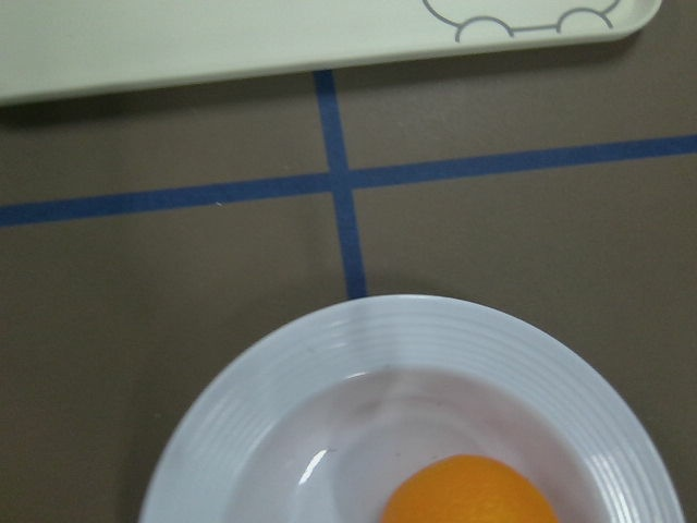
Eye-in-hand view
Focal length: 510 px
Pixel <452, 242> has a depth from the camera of 25 cm.
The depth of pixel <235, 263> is 24 cm.
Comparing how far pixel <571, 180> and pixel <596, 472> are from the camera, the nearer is pixel <596, 472>.
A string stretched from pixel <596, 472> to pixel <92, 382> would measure 22 cm.
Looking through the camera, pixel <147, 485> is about 22 cm away.
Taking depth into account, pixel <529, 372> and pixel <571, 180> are 11 cm apart.
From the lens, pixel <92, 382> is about 23 cm away.
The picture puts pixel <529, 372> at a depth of 21 cm.
